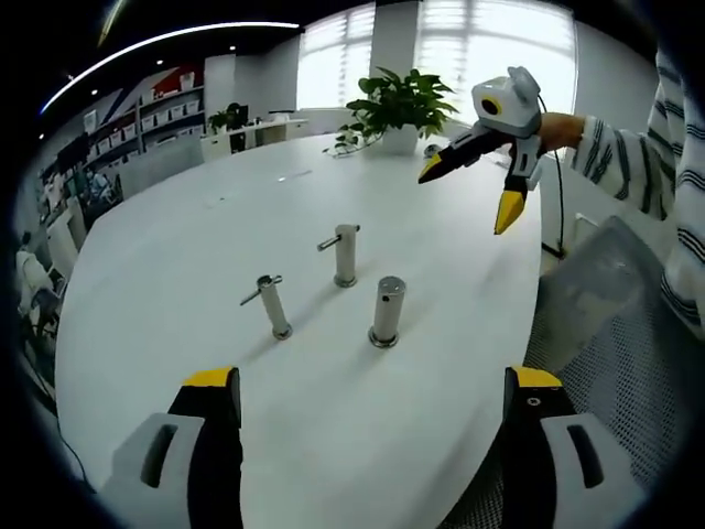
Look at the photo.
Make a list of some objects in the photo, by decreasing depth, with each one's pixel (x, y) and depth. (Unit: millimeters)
- green potted plant: [219, 121]; 2117 mm
- green potted plant: [397, 110]; 667 mm
- white desk: [371, 319]; 220 mm
- metal cylindrical pin: [344, 240]; 216 mm
- metal cylindrical pin: [281, 328]; 188 mm
- metal cylindrical pin: [383, 333]; 186 mm

